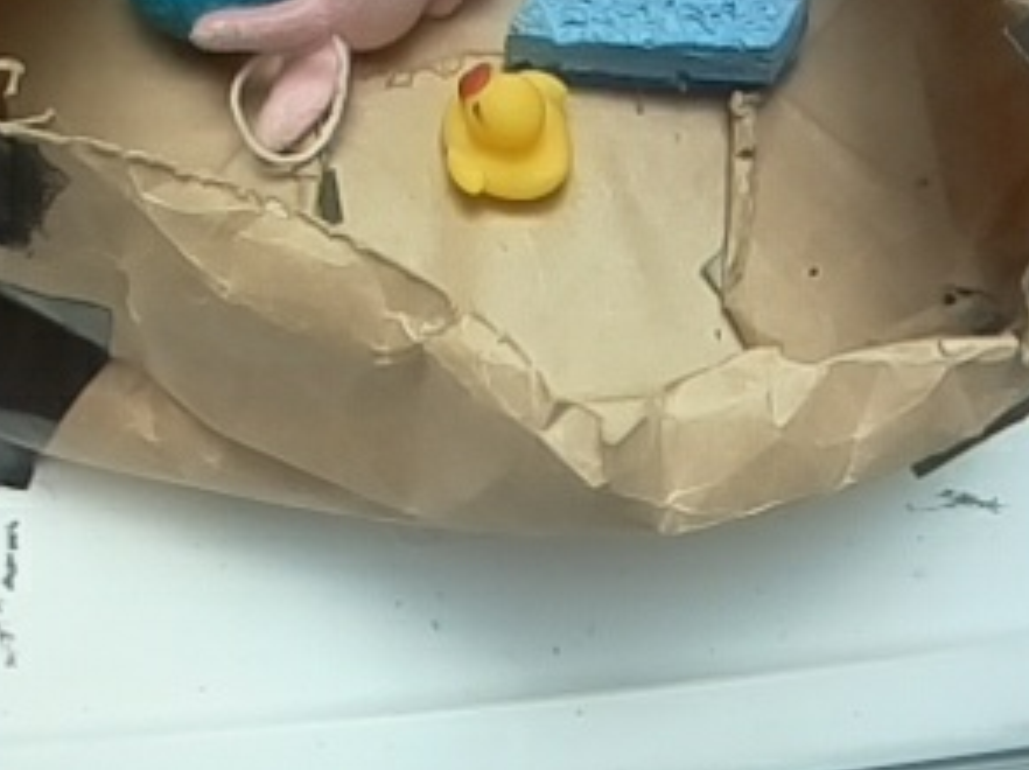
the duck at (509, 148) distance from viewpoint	28 centimeters.
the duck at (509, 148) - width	3 centimeters.
